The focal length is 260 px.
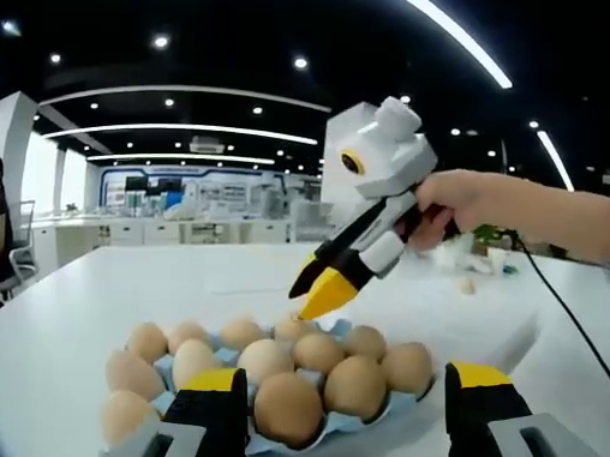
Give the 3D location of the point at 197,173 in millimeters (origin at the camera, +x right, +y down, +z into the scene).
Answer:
(-2809, -1451, 6129)

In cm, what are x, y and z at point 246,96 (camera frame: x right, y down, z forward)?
(-105.0, -224.6, 387.7)

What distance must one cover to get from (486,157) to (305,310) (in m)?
5.777

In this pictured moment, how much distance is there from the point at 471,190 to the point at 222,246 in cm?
95.2

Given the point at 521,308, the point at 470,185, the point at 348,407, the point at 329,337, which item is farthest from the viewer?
the point at 521,308

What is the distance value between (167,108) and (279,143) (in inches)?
107.87

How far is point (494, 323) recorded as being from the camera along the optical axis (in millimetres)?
282

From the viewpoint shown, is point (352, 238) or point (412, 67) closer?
point (352, 238)

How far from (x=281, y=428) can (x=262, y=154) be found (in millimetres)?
6474

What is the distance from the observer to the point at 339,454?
0.373ft

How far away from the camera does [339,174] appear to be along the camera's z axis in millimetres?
3861

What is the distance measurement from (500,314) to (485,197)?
9.88 inches

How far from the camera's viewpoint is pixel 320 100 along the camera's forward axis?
380.1 centimetres

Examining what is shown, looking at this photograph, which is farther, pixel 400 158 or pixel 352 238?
pixel 352 238

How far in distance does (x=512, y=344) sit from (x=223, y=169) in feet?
22.482

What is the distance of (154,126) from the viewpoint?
4.285m

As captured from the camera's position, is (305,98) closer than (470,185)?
No

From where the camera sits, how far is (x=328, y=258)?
0.249m

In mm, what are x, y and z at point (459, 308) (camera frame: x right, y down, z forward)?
(244, 126, 338)

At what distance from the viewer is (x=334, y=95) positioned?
3.624m

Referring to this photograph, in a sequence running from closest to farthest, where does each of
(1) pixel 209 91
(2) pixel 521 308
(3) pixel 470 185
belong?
(3) pixel 470 185
(2) pixel 521 308
(1) pixel 209 91

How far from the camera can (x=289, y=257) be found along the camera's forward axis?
845 mm

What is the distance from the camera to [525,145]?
3.342 metres
